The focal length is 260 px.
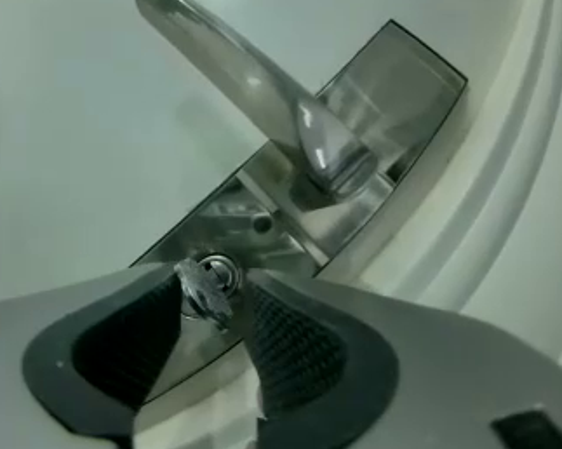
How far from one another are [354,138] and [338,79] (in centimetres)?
9.0

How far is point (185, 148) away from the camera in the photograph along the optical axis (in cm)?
14.5

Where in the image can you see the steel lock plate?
[364, 134]

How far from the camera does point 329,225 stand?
0.140 meters

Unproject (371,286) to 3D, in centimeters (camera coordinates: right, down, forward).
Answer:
(4.8, 3.4, 14.6)

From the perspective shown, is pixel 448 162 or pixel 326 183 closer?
pixel 326 183

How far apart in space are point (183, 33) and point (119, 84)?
100 millimetres

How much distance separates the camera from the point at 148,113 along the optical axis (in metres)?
0.143

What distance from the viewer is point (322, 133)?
0.266ft

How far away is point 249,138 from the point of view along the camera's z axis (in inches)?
5.80

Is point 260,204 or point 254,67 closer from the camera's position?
point 254,67

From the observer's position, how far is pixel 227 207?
0.139 metres

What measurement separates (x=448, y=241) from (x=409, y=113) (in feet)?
0.253

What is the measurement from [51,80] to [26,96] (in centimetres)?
2.9

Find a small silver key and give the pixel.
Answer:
(204,284)

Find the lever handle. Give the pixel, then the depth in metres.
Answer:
(234,72), 0.080 metres

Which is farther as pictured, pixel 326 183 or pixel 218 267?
pixel 218 267

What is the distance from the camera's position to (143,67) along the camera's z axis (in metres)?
0.143

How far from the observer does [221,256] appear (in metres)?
0.137

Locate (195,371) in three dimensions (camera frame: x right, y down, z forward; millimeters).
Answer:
(-42, 82, 138)
